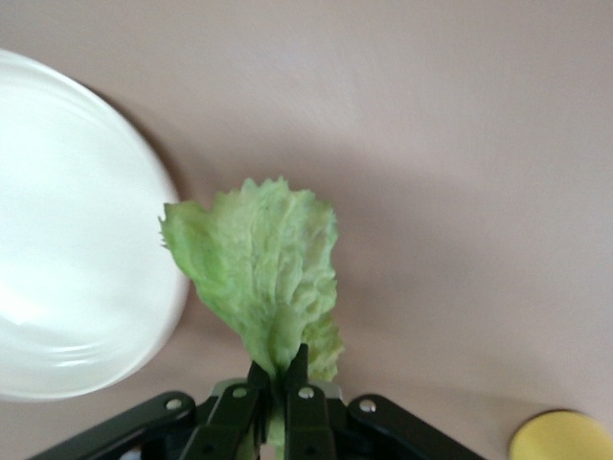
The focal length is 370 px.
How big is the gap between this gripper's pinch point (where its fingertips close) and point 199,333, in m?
0.10

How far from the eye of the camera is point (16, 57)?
0.624ft

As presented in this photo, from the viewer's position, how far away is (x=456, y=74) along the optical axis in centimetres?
20.4

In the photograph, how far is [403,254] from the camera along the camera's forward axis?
23.0cm

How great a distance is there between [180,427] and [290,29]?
0.637 feet

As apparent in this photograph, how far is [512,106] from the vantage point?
208 mm

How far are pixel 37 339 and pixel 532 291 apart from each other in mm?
323

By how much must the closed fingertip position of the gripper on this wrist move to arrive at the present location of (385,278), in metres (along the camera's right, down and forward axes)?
(0.059, -0.030, 0.070)

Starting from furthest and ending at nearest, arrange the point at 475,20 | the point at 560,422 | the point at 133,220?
the point at 560,422 → the point at 133,220 → the point at 475,20

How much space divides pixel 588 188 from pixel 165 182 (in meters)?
0.25

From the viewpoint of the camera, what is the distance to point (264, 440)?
130 mm

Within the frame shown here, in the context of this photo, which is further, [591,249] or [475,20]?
[591,249]

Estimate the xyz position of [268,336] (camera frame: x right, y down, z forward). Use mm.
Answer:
(-15, 39, 136)

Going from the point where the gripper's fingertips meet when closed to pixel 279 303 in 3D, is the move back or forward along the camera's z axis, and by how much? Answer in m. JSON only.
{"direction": "back", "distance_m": 0.027}

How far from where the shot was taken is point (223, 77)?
0.682ft

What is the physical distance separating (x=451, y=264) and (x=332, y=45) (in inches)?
5.81

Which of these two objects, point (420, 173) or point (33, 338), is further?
point (33, 338)

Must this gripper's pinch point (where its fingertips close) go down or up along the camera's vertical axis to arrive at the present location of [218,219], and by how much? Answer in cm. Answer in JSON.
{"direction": "up", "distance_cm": 6.4}

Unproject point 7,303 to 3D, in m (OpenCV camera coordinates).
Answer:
(-0.197, 0.047, 0.240)

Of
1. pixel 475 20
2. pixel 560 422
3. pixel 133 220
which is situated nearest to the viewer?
pixel 475 20

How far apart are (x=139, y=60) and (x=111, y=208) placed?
0.09m

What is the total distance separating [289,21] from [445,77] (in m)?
0.09

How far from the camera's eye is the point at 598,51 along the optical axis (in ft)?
0.66

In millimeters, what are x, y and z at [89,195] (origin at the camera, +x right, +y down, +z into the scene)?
(-132, -22, 221)

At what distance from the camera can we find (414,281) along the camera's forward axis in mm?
234

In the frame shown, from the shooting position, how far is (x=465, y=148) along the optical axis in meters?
0.21
